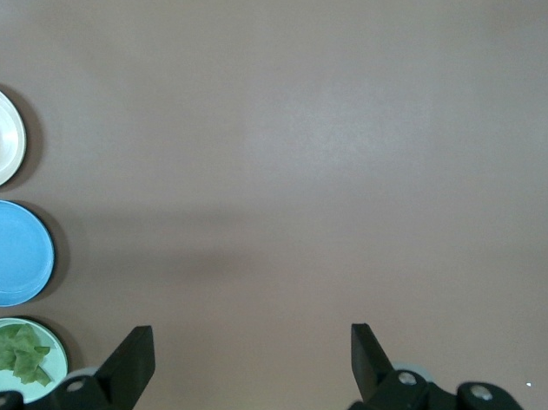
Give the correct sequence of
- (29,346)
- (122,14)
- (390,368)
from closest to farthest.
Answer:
(390,368) → (122,14) → (29,346)

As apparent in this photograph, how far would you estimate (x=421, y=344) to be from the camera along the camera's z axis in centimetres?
65.1

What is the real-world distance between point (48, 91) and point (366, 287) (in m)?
0.682

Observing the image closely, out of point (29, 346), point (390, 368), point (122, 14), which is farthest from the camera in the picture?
point (29, 346)

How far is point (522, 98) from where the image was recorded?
0.596 m

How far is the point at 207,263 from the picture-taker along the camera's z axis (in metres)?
0.632

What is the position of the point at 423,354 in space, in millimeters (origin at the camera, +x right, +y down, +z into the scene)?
(294, 294, 654)

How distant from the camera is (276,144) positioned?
0.606 m

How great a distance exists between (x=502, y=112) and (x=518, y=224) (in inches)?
8.35

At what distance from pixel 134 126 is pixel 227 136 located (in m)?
0.168

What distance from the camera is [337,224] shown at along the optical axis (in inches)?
24.54

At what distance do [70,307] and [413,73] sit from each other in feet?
2.532

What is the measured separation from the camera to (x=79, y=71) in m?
0.592

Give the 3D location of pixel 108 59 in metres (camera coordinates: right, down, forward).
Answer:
(-0.291, -0.257, 0.589)

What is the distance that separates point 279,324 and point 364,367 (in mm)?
548

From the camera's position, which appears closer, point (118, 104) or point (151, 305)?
point (118, 104)

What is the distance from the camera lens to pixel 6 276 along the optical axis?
626 mm

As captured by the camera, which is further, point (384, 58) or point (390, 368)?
point (384, 58)

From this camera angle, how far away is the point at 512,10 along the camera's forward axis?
57.9 centimetres

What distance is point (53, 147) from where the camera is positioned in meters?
0.607

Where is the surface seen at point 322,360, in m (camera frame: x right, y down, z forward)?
(0.095, 0.305, 0.654)

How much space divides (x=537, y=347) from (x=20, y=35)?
112.1 cm
